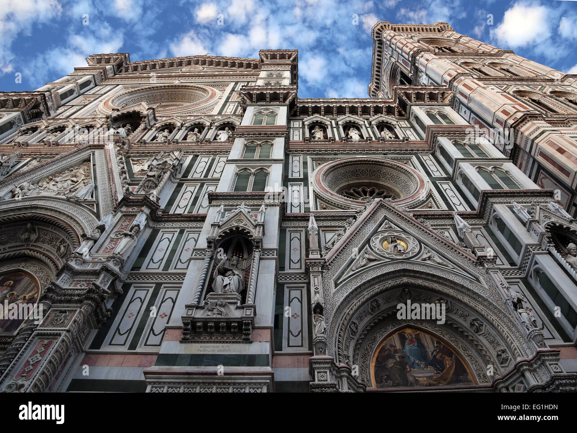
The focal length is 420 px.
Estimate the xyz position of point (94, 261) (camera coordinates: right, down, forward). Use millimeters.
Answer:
(-3996, 926, 8649)

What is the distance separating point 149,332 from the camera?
791cm

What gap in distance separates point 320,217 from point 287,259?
78.6 inches

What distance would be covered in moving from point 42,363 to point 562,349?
8.78 meters

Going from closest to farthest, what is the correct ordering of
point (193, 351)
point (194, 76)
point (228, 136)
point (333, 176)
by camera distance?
1. point (193, 351)
2. point (333, 176)
3. point (228, 136)
4. point (194, 76)

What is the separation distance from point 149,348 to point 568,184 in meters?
12.3

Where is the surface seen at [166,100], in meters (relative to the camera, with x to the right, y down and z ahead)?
(-6.98, -6.64, 23.92)

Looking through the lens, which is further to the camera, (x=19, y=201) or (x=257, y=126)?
(x=257, y=126)

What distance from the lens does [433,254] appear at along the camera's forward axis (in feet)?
30.8

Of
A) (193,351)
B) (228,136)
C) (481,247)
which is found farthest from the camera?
(228,136)

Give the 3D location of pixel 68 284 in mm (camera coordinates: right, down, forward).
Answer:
(-4176, 1291, 7985)

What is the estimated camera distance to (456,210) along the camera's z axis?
1170 centimetres

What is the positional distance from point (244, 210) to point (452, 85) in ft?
55.1

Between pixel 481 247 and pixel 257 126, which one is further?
pixel 257 126

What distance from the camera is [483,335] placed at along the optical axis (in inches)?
318

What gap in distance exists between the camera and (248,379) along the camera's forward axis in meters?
5.96

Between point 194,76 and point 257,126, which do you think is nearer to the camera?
point 257,126

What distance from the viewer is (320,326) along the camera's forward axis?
7242 mm

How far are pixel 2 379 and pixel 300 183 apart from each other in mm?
8913

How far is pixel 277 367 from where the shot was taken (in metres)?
7.13

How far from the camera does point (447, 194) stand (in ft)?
41.1

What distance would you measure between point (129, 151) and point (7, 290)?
21.2 feet

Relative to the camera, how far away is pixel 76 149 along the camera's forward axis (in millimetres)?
14289
